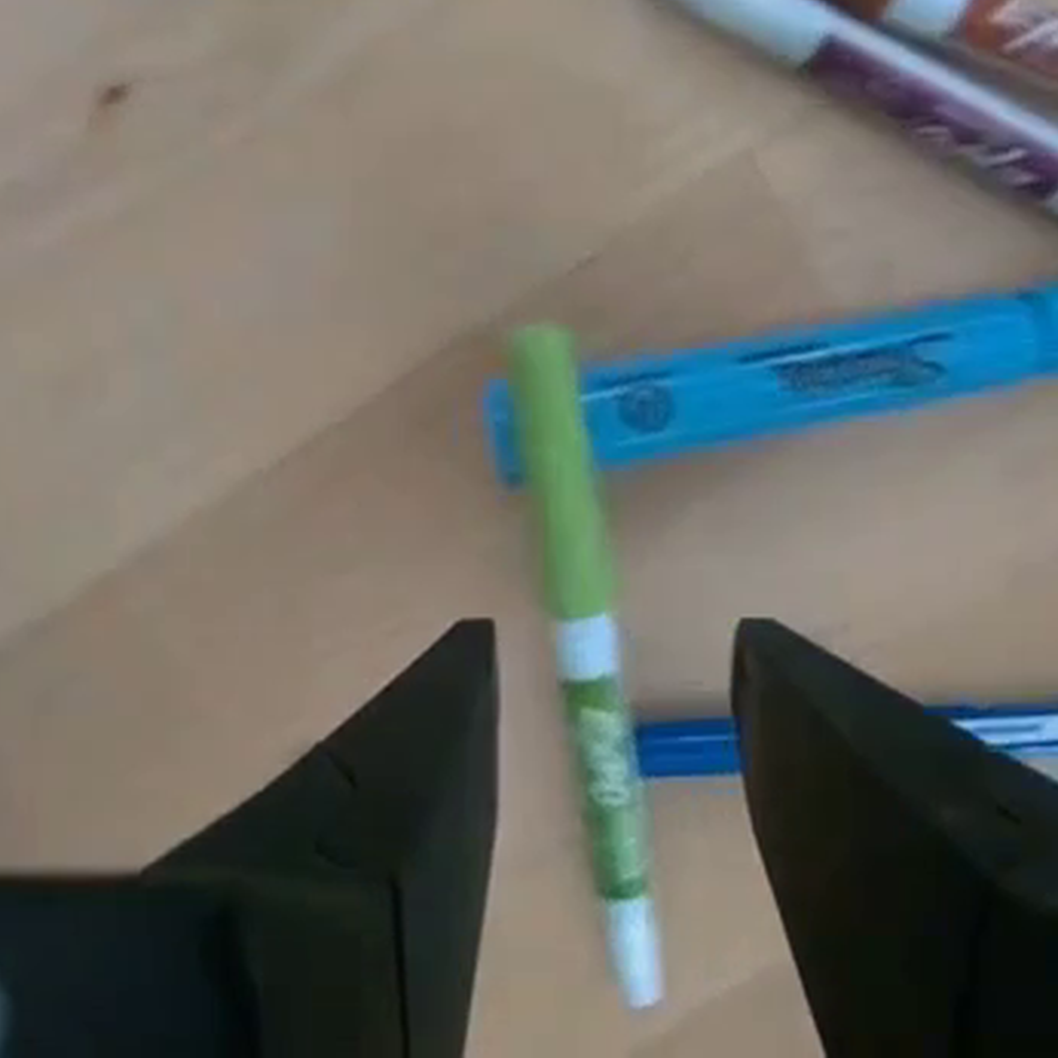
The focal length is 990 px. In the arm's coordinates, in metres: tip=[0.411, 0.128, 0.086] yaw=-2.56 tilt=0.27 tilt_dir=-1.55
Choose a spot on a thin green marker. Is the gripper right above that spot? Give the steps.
Thin green marker: at (573, 619)
Going straight down, the gripper lands at: (504, 549)
Gap right in the image ≈ 0.008 m
Gap up in the image ≈ -0.008 m
Image right, in the arm's axes = (cos(yaw), sin(yaw)) = (cos(-2.56), sin(-2.56)) = (-0.836, -0.549)
Image up, in the arm's axes = (-sin(yaw), cos(yaw)) = (0.549, -0.836)
Move = gap right * image right + gap up * image up = 0.008 * (-0.836, -0.549) + (-0.008) * (0.549, -0.836) = (-0.011, 0.002) m
Target = tip + move = (0.411, 0.128) + (-0.011, 0.002) = (0.400, 0.130) m
Distance to move = sqrt((-0.011)^2 + 0.002^2) = 0.011 m
Lined up (within 0.02 m)? 0.011 < 0.02, so yes
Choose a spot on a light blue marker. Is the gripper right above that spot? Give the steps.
Light blue marker: at (845, 371)
Going straight down, the gripper lands at: (504, 549)
Gap right in the image ≈ 0.053 m
Gap up in the image ≈ 0.033 m
Image right, in the arm's axes = (cos(yaw), sin(yaw)) = (cos(-2.56), sin(-2.56)) = (-0.836, -0.549)
Image up, in the arm's axes = (-sin(yaw), cos(yaw)) = (0.549, -0.836)
Move = gap right * image right + gap up * image up = 0.053 * (-0.836, -0.549) + 0.033 * (0.549, -0.836) = (-0.026, -0.057) m
Target = tip + move = (0.411, 0.128) + (-0.026, -0.057) = (0.385, 0.071) m
Distance to move = sqrt((-0.026)^2 + (-0.057)^2) = 0.063 m
Lined up (within 0.02 m)? 0.063 >= 0.02, so no
